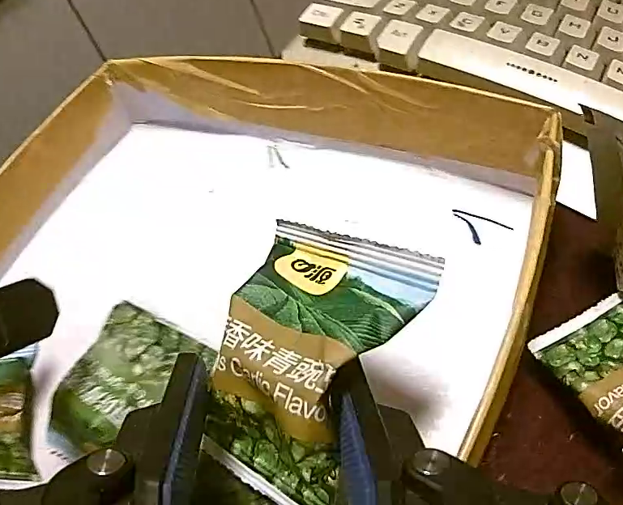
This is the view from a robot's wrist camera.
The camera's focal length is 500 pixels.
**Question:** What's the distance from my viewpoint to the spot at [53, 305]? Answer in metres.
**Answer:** 0.134 metres.

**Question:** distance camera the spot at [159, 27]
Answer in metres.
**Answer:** 0.885 metres.

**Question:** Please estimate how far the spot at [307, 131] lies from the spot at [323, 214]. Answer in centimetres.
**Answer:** 4.2 centimetres.

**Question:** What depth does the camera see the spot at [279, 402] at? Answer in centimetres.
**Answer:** 10.4 centimetres.

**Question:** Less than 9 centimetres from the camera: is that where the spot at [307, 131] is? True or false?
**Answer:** False.

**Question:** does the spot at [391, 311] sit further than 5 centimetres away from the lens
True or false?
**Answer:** True.

